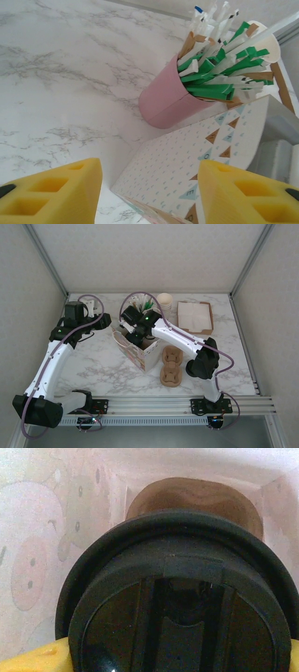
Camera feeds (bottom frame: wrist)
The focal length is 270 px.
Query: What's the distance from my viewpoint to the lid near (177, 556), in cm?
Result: Depth: 7.1 cm.
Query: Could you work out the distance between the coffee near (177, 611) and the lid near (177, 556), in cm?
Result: It's about 1.8 cm.
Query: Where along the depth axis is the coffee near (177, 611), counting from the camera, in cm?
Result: It's roughly 8.0 cm from the lens.
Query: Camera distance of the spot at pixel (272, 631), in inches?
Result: Roughly 3.0 in from the viewpoint.
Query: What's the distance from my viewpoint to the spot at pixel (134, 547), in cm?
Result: Somewhere near 8.7 cm.
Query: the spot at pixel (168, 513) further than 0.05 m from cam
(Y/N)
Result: Y
